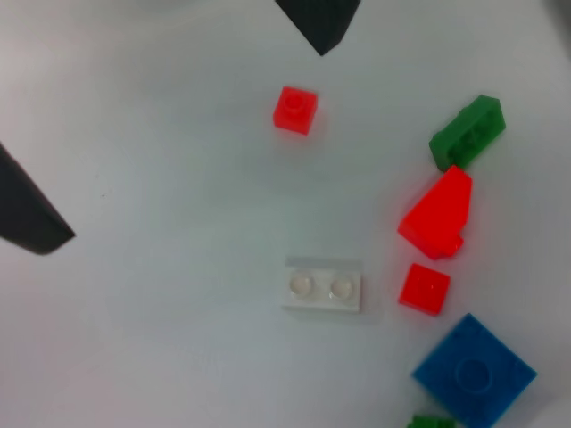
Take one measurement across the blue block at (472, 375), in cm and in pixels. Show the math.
True size ~ 3.1 cm
Edge pixels: (445, 407), (501, 344)
Apparent size = sqrt((501 - 445)**2 + (407 - 344)**2) = 84 px
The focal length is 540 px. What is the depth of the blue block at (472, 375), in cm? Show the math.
Distance = focal length * true size / apparent size = 540 * 3.1 / 84 = 19.9 cm
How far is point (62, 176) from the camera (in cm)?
23.8
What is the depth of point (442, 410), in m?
0.203
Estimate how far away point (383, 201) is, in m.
0.227
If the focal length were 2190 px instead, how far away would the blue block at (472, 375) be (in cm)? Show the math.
Distance = focal length * true size / apparent size = 2190 * 3.1 / 84 = 80.8 cm
